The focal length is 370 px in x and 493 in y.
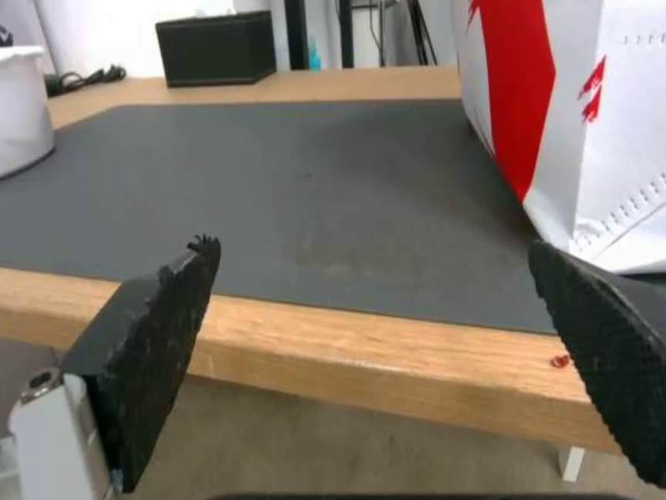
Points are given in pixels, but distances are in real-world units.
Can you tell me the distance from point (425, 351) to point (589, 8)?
15.3 centimetres

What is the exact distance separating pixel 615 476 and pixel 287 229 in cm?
108.3

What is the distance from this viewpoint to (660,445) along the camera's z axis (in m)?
0.074

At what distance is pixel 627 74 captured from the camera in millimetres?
182

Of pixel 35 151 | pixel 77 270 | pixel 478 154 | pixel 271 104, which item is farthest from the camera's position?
pixel 271 104

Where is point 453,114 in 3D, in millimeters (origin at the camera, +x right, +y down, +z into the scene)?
(156, -133, 478)

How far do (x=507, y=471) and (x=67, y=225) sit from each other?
1048 millimetres

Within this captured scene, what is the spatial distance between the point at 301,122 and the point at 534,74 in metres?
0.338

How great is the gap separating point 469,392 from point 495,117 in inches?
5.81

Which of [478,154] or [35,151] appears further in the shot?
[35,151]

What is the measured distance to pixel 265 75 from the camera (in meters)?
0.798

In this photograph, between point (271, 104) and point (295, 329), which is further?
point (271, 104)

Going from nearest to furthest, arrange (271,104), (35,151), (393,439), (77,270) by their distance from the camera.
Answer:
(77,270) → (35,151) → (271,104) → (393,439)

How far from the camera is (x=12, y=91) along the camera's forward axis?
42.0cm

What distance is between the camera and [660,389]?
0.074m

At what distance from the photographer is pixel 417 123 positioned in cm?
46.3

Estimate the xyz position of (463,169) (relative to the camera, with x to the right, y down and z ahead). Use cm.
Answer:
(12.4, -5.8, 35.1)

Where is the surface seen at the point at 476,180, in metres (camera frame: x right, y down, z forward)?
(0.129, -0.047, 0.330)

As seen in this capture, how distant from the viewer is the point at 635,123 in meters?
0.189

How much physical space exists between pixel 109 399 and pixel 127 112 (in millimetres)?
681

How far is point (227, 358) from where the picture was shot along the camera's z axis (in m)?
0.222

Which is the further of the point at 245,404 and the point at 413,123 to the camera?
the point at 245,404

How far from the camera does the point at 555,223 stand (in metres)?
0.221
